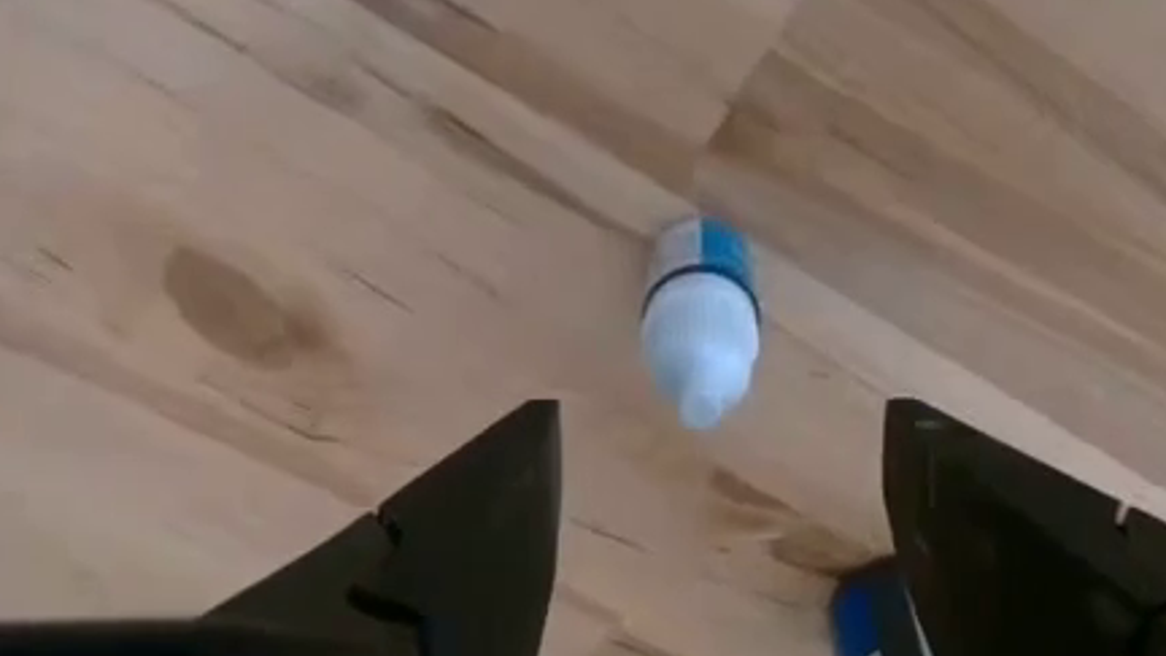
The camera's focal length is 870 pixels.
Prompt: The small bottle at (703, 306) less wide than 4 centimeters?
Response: yes

